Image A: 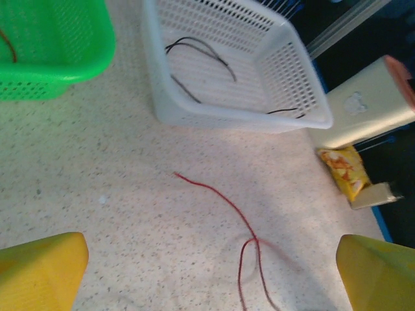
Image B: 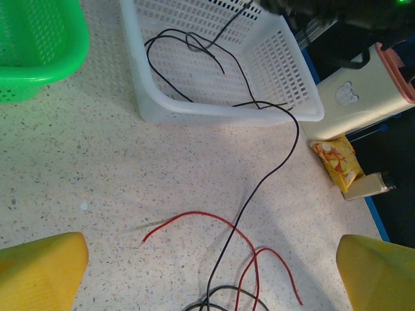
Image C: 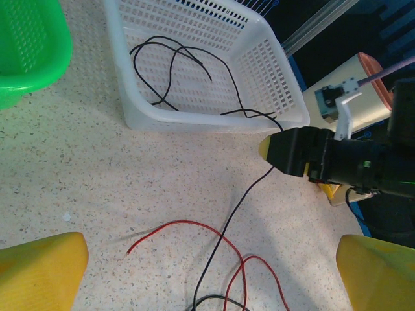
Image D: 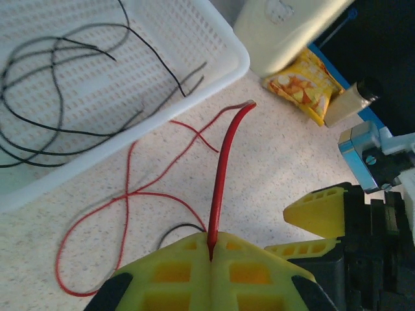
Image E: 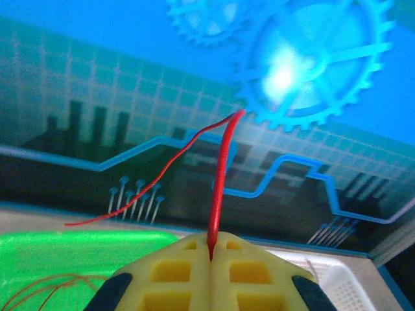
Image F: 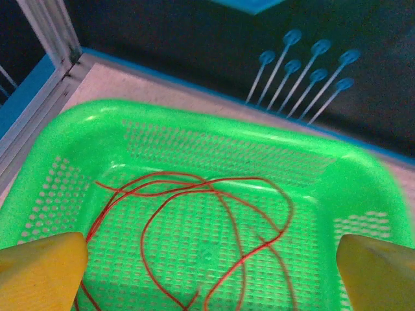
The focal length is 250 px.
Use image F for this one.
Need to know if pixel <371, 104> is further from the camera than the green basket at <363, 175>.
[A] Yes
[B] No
A
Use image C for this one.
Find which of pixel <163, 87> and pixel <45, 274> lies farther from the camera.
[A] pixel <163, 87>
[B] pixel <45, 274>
A
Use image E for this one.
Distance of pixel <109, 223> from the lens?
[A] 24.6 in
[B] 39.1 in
A
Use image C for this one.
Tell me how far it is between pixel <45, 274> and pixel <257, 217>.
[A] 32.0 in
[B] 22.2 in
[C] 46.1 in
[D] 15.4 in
D
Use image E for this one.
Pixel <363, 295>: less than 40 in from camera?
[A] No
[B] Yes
B
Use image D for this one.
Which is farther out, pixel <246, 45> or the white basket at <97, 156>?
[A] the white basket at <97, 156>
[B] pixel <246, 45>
B
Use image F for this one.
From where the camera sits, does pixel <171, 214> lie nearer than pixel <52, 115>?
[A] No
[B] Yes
B
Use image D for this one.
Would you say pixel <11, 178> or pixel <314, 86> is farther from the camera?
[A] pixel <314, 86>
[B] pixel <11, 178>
A
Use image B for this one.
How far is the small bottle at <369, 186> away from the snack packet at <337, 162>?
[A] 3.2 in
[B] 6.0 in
A
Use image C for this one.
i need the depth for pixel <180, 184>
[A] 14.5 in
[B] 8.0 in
A
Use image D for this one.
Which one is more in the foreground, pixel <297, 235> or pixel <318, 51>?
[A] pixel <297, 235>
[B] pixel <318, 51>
A
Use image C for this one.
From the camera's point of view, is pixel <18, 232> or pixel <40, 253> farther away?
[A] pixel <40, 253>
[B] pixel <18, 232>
B
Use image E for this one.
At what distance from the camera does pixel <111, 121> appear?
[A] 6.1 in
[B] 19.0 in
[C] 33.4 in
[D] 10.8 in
B
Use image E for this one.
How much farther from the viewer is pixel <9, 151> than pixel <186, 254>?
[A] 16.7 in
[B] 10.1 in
A
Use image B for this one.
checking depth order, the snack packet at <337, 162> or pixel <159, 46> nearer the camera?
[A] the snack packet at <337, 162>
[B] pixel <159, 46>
B
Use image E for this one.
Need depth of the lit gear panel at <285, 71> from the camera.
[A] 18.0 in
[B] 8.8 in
A
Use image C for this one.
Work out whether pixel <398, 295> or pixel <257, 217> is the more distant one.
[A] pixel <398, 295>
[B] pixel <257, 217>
B
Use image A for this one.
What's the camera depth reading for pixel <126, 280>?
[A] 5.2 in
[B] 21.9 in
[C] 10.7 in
C
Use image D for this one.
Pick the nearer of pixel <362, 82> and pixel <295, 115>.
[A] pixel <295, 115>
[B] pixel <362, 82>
B
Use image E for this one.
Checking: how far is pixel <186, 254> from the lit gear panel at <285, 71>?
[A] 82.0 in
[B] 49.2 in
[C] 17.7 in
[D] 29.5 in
C
